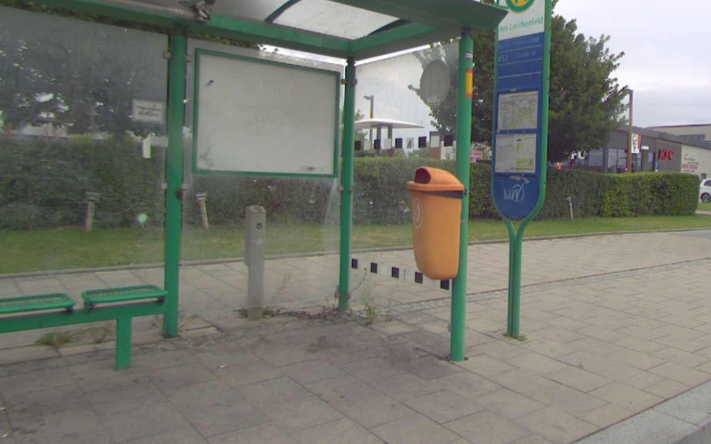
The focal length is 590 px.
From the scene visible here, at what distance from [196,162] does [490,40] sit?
2343 millimetres

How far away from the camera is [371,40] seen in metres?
4.86

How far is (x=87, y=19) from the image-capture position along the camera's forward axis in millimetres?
4182

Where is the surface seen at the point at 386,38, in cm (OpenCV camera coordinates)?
(25, -142, 470)

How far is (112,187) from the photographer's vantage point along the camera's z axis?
10291 millimetres

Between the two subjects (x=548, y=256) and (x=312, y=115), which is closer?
(x=312, y=115)

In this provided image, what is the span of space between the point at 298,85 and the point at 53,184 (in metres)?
6.49

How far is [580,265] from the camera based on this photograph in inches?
316

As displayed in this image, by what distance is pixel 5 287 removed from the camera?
19.8ft

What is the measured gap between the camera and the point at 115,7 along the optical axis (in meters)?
4.17

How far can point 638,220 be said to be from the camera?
15448mm

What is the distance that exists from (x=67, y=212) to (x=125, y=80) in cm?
668

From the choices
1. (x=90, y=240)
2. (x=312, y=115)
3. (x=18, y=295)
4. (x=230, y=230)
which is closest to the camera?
(x=312, y=115)

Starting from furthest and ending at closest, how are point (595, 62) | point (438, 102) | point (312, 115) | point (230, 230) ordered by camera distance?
point (595, 62), point (230, 230), point (312, 115), point (438, 102)

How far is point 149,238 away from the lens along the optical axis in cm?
897

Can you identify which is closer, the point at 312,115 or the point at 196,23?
the point at 196,23

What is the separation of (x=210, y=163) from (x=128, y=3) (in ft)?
4.05

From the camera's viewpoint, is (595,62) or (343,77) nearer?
(343,77)

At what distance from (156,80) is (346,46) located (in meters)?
1.57

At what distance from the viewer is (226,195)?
11363 millimetres

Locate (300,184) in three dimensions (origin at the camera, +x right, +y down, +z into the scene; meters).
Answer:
(-1.08, -0.74, 12.36)

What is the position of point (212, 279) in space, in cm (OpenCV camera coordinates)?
(-148, 58, 656)

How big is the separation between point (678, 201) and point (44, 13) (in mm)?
20717
